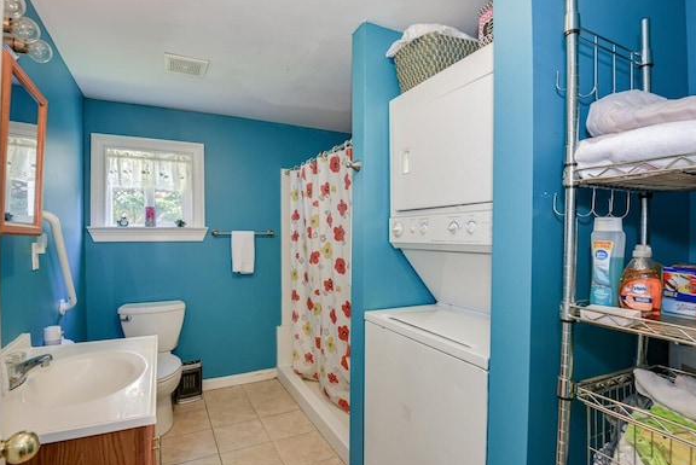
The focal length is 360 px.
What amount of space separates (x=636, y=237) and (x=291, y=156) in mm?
2612

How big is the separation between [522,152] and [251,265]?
8.08 feet

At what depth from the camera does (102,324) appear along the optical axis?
2592mm

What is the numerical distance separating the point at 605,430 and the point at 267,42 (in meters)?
2.12

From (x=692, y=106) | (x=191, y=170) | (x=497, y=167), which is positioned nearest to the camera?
(x=692, y=106)

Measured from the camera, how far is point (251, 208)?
3094 mm

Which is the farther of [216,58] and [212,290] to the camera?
[212,290]

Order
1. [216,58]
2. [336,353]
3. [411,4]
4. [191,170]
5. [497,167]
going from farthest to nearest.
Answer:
[191,170] → [336,353] → [216,58] → [411,4] → [497,167]

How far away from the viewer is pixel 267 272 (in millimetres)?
3160

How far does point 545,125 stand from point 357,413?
4.93 feet

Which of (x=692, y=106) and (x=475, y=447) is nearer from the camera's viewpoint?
(x=692, y=106)

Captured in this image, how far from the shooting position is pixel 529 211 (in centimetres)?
97

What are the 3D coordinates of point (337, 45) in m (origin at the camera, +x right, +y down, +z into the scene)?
(-0.06, -0.98, 1.90)

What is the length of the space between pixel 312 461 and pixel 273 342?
126 cm

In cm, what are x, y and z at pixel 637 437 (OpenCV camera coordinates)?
(66, 47, 84)

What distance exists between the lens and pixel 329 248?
2.49m

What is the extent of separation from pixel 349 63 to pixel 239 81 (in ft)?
2.44

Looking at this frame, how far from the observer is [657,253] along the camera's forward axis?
121 cm

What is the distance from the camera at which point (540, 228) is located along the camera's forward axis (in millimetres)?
969

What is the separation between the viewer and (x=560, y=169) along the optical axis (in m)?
1.00

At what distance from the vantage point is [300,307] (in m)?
3.01

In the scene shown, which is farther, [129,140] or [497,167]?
[129,140]

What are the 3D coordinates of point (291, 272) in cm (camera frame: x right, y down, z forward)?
(-50, 35, 319)
